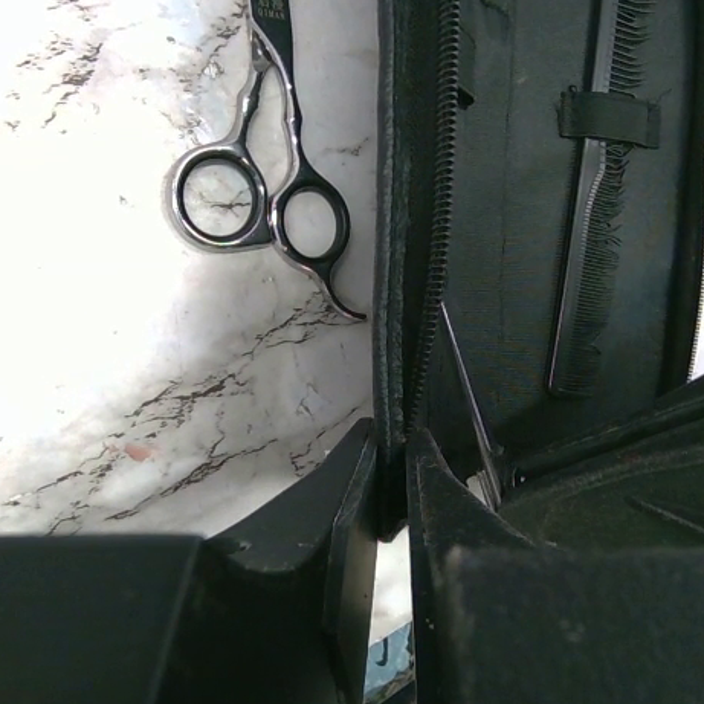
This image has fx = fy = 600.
Would you mind estimating how wide the strap at pixel 610,116 is? A rough figure will do. -> 17 mm
Calculate the distance from the plain scissors at pixel 269,17 to the strap at pixel 610,116. A rough figure will do. -> 129 mm
What's the distance from my viewpoint to the strap at pixel 610,116? A rough figure will do. -> 223 mm
